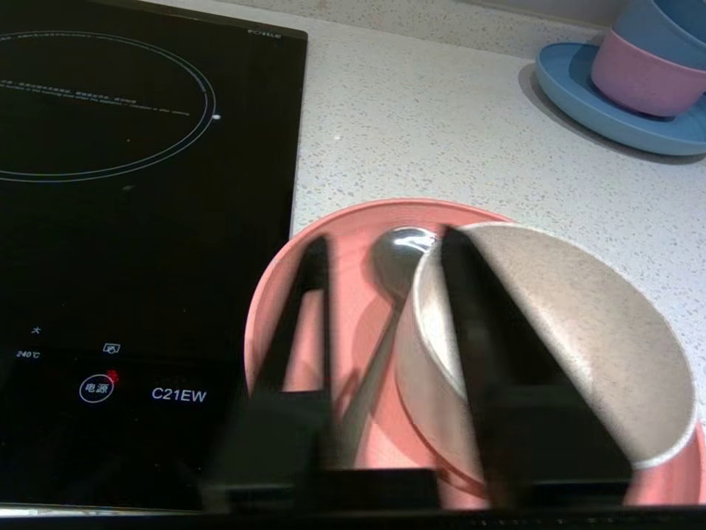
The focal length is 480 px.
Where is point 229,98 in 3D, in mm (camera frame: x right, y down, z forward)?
(-92, -123, 352)

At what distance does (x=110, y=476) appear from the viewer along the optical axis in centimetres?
16.3

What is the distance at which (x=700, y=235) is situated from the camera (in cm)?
36.7

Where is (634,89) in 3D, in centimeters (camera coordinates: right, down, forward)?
(27.2, -17.0, 46.8)

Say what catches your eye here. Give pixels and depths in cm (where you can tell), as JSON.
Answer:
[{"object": "pink plate", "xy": [354, 309], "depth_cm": 22.6}, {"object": "cream-white bowl", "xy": [592, 332], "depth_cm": 19.8}, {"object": "black induction hob", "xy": [56, 221], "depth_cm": 23.8}, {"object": "metal spoon", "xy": [398, 253]}]

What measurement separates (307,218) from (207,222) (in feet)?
0.192

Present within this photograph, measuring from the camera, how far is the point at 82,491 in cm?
15.8

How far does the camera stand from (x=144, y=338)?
204 millimetres

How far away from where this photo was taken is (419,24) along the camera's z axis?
52.2 centimetres

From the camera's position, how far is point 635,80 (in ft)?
1.520

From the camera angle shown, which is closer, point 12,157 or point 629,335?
point 629,335

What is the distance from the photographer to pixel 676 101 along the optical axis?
1.531 ft

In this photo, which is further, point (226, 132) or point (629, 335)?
point (226, 132)

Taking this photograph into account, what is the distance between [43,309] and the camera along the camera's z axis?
20.3 cm

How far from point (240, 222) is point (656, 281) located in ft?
0.883

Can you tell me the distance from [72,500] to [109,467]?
0.56 inches

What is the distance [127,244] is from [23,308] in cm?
5.5
